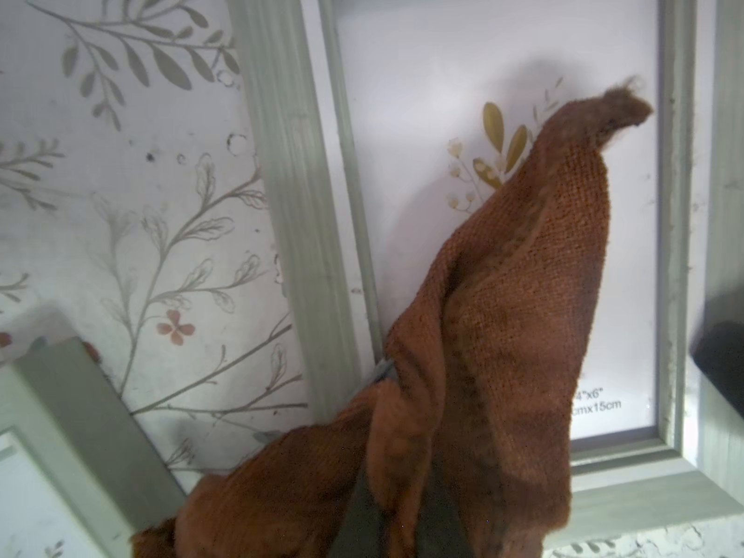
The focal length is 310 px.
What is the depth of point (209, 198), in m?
0.099
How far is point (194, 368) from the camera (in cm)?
10.9
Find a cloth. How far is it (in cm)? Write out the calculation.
Pixel: (485, 345)
Edges: (391, 329), (568, 506)
Apparent size = sqrt((568 - 391)^2 + (506 - 329)^2) = 250 px
Real size ≈ 7.3 cm
Depth = focal length * real size / apparent size = 310 * 7.3 / 250 = 9.1 cm
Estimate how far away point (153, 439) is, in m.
0.114
